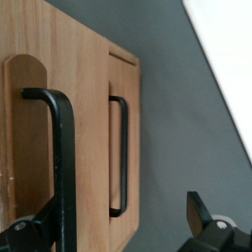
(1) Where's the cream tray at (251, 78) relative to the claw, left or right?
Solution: right
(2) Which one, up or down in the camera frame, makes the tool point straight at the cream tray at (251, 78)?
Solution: up
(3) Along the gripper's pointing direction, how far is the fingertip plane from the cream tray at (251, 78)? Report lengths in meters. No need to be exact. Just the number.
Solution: 0.18
